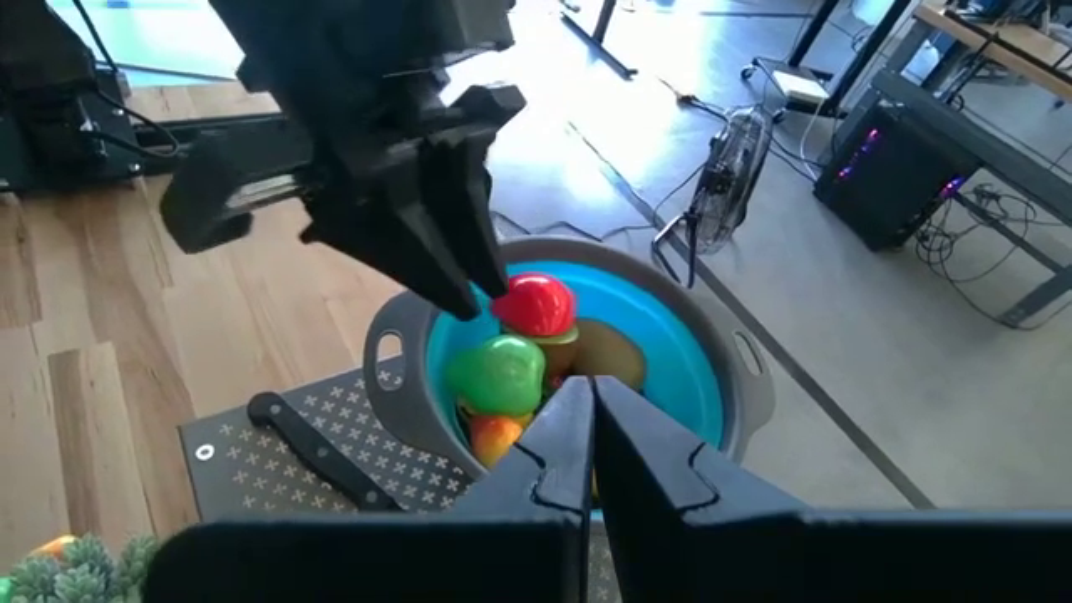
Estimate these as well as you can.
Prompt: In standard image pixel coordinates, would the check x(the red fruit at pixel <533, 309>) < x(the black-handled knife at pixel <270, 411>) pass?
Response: no

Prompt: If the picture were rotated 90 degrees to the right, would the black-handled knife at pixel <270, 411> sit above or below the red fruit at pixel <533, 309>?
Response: above

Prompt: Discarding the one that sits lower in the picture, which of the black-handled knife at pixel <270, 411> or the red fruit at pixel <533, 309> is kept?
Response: the red fruit

